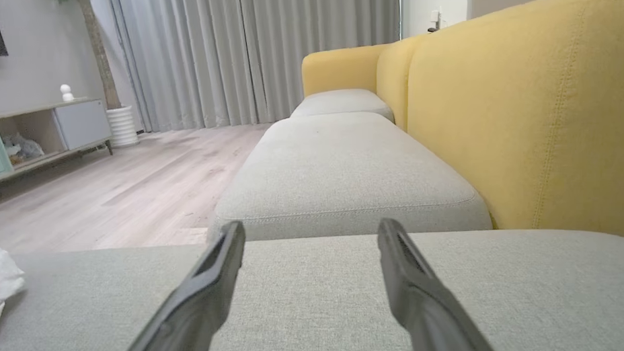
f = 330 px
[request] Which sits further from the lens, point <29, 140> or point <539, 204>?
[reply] Point <29, 140>.
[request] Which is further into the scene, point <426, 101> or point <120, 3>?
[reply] Point <120, 3>.
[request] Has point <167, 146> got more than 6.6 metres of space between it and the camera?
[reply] No.
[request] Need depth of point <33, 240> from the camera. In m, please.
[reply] 1.4 metres.
